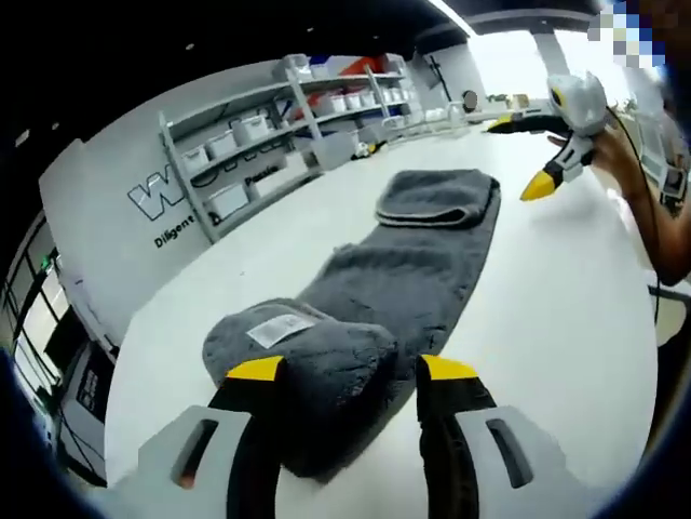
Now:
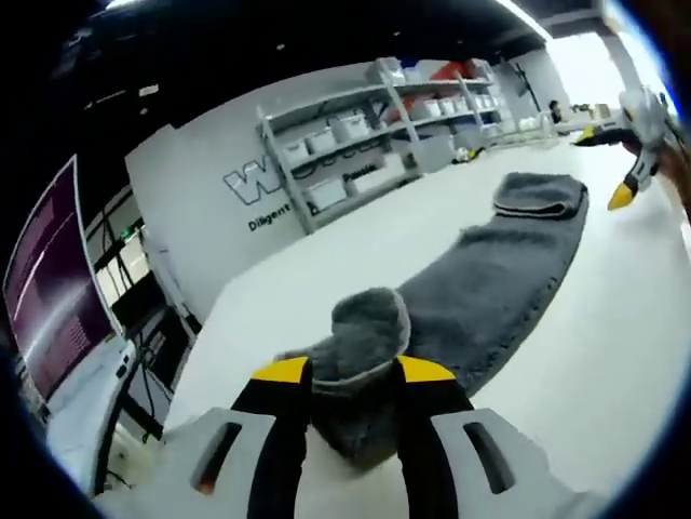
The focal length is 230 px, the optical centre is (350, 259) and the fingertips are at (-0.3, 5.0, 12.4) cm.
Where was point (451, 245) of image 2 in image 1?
[318, 273]
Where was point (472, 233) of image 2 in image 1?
[342, 256]
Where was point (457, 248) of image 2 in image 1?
[323, 277]
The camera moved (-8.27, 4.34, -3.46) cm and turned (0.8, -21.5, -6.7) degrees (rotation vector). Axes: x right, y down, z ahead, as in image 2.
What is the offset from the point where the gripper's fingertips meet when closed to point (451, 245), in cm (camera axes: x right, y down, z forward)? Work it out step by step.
In image 1: (318, 273)
Lens distortion: too large to triangulate
Depth ≈ 31.3 cm
Right of the camera ≈ 14.8 cm
Down from the camera ≈ -2.0 cm
From the fingertips = (right, down, depth) − fingertips = (14.8, -2.0, 31.3) − (-0.3, 5.0, 12.4) = (15.1, -7.0, 18.9) cm
Between the fingers? no
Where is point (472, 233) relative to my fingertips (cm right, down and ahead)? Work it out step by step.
In image 1: (342, 256)
Lens distortion: too large to triangulate
Depth ≈ 30.1 cm
Right of the camera ≈ 17.8 cm
Down from the camera ≈ -3.9 cm
From the fingertips = (right, down, depth) − fingertips = (17.8, -3.9, 30.1) − (-0.3, 5.0, 12.4) = (18.1, -8.9, 17.7) cm
Between the fingers? no
